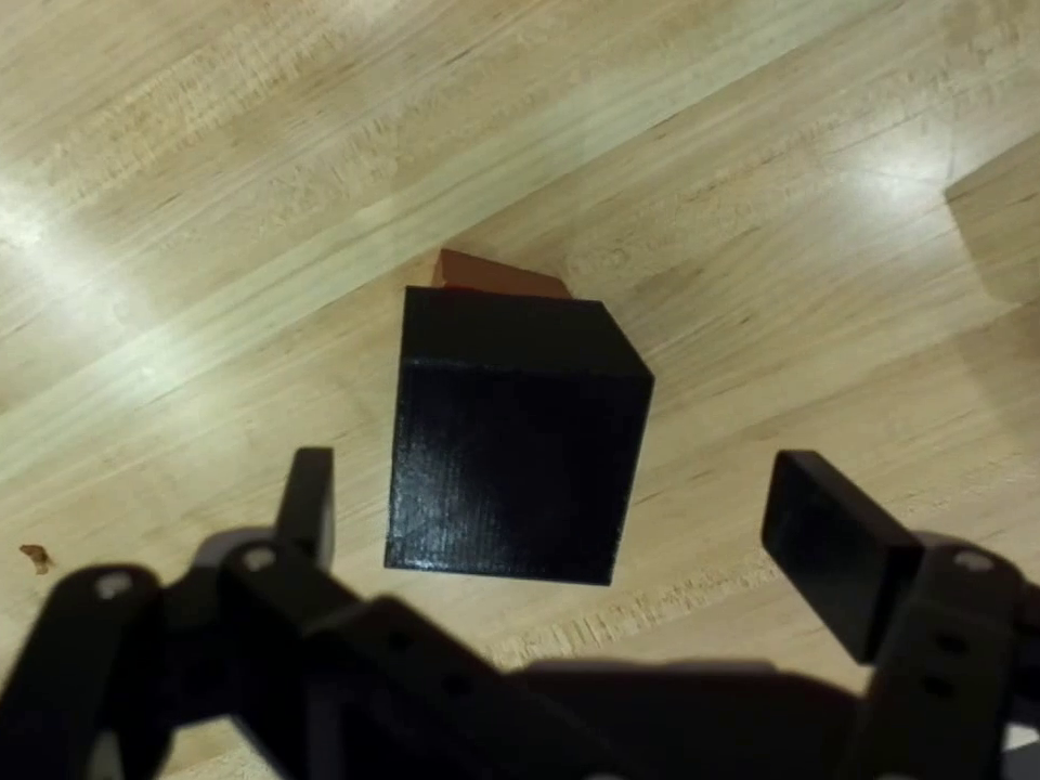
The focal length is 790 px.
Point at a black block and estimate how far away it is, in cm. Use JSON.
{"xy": [523, 382], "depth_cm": 20.9}
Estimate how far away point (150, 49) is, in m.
0.292
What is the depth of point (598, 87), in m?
0.289
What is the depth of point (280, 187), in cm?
30.9
